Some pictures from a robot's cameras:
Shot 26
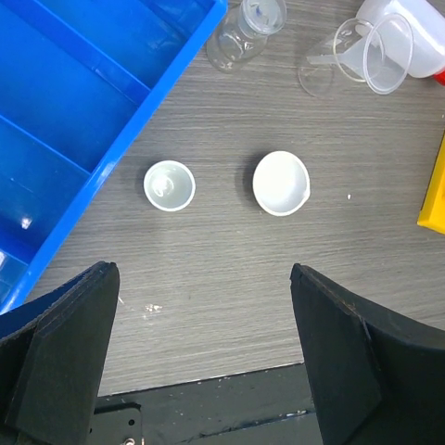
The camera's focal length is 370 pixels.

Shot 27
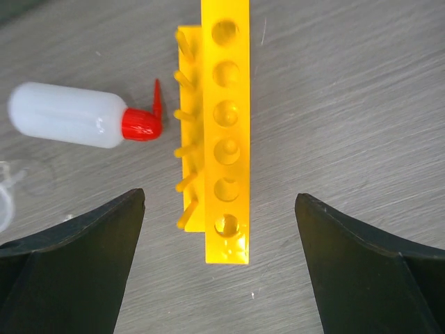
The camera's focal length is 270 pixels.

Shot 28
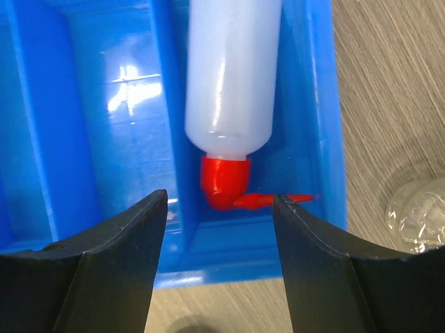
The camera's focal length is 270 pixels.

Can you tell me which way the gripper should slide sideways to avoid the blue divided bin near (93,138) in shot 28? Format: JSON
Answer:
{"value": "right"}
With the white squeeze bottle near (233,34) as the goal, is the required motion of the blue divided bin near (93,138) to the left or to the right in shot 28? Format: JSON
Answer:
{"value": "right"}
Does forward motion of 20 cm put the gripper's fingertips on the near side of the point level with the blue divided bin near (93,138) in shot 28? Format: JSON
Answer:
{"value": false}
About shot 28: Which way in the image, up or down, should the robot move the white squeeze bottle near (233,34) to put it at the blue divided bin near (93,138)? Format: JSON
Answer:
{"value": "down"}
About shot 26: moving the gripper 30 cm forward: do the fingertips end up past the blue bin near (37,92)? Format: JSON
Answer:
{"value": true}
